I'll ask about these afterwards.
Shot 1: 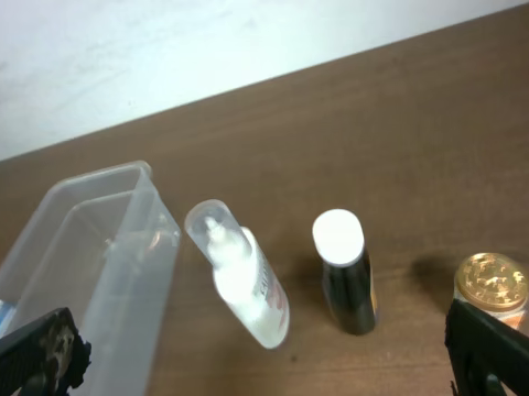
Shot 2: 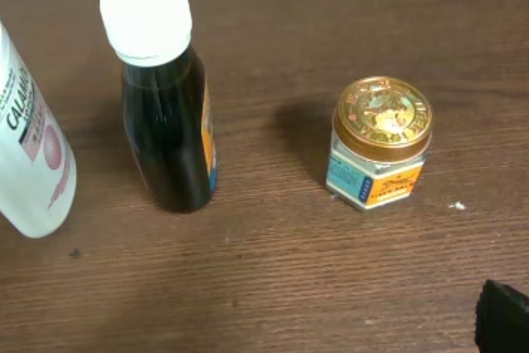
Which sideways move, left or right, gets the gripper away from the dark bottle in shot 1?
left
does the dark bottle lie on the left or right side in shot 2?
left
